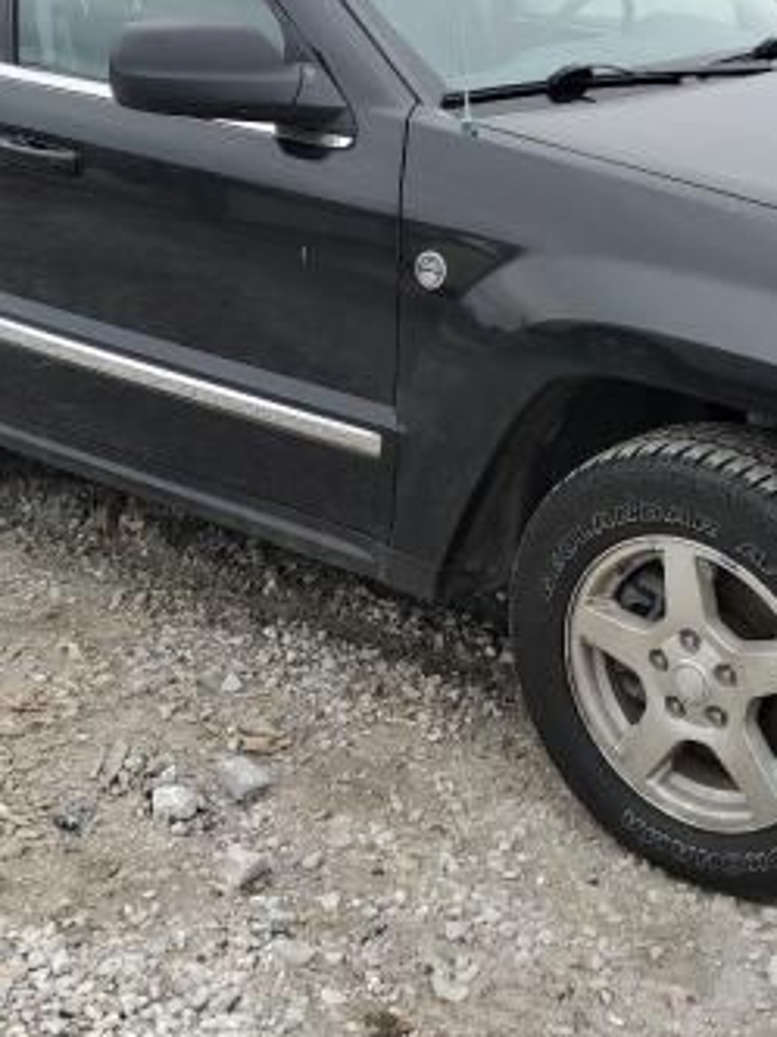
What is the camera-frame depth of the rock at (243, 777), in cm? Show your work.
Edges: (215, 780), (272, 780)
Physical span across the line of sight ≈ 10.8 cm
Apparent span = 272 - 215 = 57 px
Focal length ≈ 1660 px
Depth = focal length × physical span / apparent span = 1660 × 10.8 / 57 = 314.5 cm
